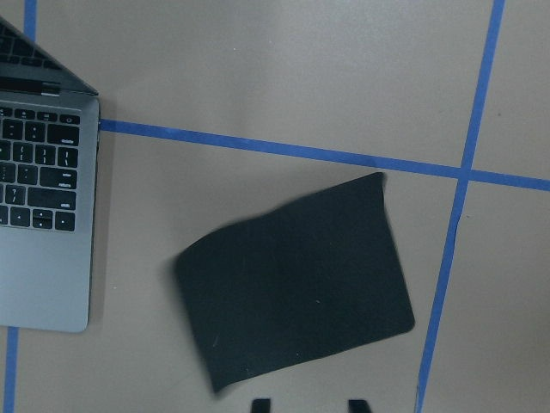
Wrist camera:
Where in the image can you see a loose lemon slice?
can't see any loose lemon slice
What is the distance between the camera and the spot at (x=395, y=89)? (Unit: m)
0.347
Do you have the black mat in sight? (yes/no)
yes
